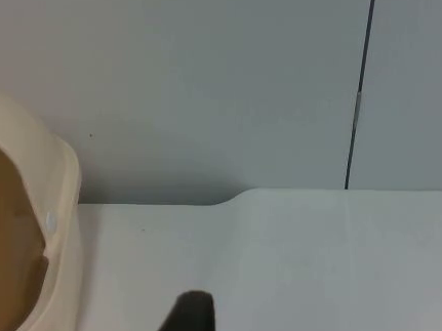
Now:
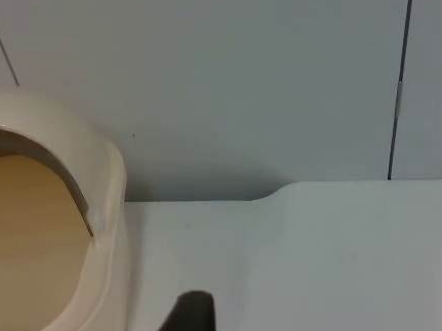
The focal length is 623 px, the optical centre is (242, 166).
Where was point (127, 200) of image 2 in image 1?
[80, 201]
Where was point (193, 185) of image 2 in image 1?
[150, 188]
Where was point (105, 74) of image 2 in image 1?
[62, 72]
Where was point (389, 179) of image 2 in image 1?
[345, 189]
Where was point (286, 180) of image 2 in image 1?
[244, 186]
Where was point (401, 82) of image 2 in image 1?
[360, 93]
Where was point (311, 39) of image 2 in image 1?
[273, 46]
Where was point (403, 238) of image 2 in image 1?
[357, 247]
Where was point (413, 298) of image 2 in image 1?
[365, 307]
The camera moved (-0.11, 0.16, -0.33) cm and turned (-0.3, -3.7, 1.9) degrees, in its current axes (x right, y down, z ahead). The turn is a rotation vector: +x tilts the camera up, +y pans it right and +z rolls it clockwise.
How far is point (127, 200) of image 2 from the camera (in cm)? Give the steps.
Same point in image 1: (80, 201)
Lens distortion: small
With the camera's turn undone = (80, 201) rotated by (0.3, 3.7, -1.9) degrees = (124, 202)
Shift in x = 124 - 127 = -3 px, too small to triangulate
Depth ≈ 78.5 cm
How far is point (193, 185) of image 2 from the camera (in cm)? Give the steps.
Same point in image 1: (150, 188)
Lens distortion: small
With the camera's turn undone = (150, 188) rotated by (0.3, 3.7, -1.9) degrees = (192, 187)
Shift in y = 187 - 185 = 2 px, too small to triangulate
Depth ≈ 76.2 cm
